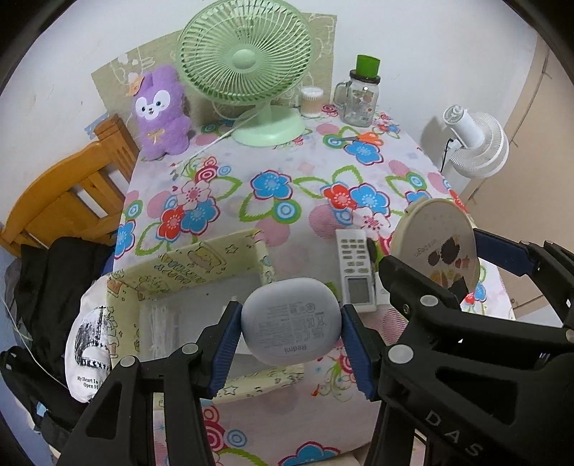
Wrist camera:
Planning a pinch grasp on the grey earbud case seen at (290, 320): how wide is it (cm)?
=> In reality, the grey earbud case seen at (290, 320) is 5.1 centimeters wide.
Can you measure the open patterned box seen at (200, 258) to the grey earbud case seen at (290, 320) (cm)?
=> The open patterned box seen at (200, 258) and the grey earbud case seen at (290, 320) are 15.9 centimeters apart.
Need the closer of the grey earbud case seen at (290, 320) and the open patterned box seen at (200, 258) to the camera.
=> From the camera's viewpoint, the closer of the grey earbud case seen at (290, 320) and the open patterned box seen at (200, 258) is the grey earbud case.
